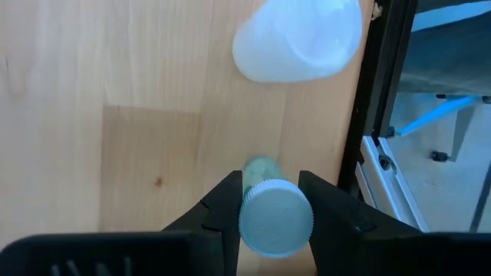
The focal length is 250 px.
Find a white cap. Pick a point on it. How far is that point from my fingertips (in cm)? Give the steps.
Where the fingertips would meet: pixel (270, 183), depth ≈ 11.0 cm
White cap: pixel (277, 214), depth ≈ 8.3 cm
Forward = object depth - fingertip depth = 8.3 - 11.0 = -2.7 cm
Right of the fingertips ≈ 0.0 cm
Down from the fingertips ≈ 0.6 cm
Straight-line distance = √(forward² + right² + down²) = √((-2.7)² + 0.0² + 0.6²) = 2.8 cm
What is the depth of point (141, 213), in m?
0.138
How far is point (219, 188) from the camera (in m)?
0.084
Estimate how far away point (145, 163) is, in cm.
13.2
